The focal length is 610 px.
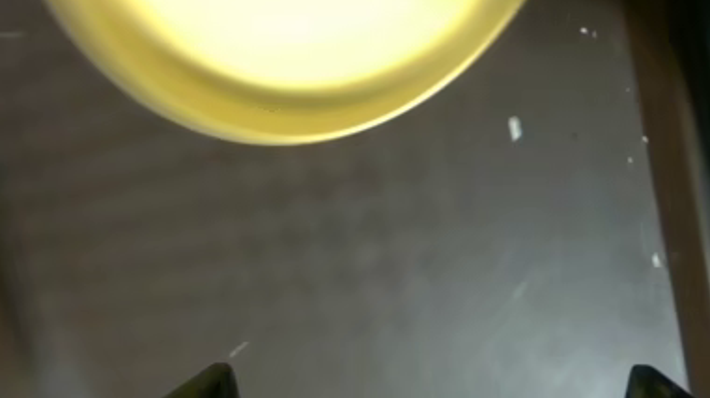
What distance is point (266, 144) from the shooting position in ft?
0.659

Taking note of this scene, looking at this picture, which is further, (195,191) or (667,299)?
(195,191)

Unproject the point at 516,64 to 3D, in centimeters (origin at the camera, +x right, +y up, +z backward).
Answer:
(4.8, 4.0, -17.4)

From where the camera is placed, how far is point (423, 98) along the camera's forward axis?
17.9 centimetres

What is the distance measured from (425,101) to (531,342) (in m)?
0.086

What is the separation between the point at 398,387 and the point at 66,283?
0.488 feet

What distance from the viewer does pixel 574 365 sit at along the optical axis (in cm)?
19.0

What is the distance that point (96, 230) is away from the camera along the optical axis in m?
0.254

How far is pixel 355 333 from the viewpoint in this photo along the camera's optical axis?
219mm

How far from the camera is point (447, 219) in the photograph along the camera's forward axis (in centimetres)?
19.5

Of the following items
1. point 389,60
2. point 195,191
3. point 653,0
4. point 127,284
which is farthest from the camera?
point 127,284

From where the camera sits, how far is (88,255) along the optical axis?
10.20 inches

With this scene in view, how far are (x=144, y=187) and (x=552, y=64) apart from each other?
0.512ft

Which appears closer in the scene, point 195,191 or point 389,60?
point 389,60

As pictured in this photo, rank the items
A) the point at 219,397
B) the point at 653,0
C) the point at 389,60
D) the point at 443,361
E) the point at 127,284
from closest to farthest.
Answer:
the point at 219,397 → the point at 653,0 → the point at 389,60 → the point at 443,361 → the point at 127,284

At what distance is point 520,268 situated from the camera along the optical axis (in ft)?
0.620

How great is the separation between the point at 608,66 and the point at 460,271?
0.079 metres

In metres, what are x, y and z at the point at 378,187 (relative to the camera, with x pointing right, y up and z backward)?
(0.008, 0.004, -0.201)

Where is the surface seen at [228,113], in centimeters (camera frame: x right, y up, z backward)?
(-4.1, 2.8, -20.6)

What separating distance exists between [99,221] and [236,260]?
6.2 cm

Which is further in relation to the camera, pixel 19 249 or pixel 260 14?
pixel 19 249

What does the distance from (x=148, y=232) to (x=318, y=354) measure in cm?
8.1

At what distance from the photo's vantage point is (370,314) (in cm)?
21.5
